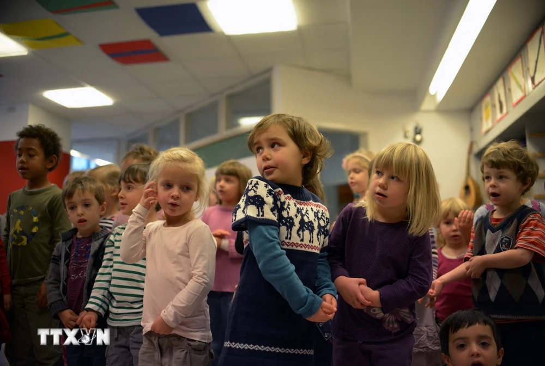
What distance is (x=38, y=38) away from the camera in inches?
183

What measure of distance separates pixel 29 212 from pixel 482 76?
4252 mm

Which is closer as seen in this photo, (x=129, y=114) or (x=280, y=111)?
(x=280, y=111)

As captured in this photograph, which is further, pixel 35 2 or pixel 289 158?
pixel 35 2

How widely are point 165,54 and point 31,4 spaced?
1586 millimetres

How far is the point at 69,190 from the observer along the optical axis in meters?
2.19

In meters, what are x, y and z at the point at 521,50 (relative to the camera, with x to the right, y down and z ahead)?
(2.09, -1.11, 3.74)

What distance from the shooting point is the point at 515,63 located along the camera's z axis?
12.7 feet

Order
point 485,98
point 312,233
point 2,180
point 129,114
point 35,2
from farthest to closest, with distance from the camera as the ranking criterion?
point 129,114 → point 485,98 → point 35,2 → point 2,180 → point 312,233

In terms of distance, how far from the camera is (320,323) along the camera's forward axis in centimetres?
145

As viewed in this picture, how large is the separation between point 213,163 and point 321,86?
2025 mm

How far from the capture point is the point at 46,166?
272 centimetres

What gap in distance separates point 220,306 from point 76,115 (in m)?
2.05

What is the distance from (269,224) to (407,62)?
4287 mm

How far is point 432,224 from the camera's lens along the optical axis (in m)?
1.67

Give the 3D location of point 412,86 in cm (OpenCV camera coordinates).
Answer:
(183, -126, 582)

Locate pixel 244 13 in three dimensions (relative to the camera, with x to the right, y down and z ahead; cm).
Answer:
(-28, -170, 446)

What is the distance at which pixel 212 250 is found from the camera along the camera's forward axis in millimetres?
1642

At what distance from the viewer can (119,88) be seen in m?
6.25

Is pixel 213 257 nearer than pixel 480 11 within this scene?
Yes

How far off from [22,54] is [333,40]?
3.21 meters

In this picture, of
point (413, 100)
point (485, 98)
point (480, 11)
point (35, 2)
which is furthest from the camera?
point (413, 100)

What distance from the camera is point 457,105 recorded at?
5.63 m
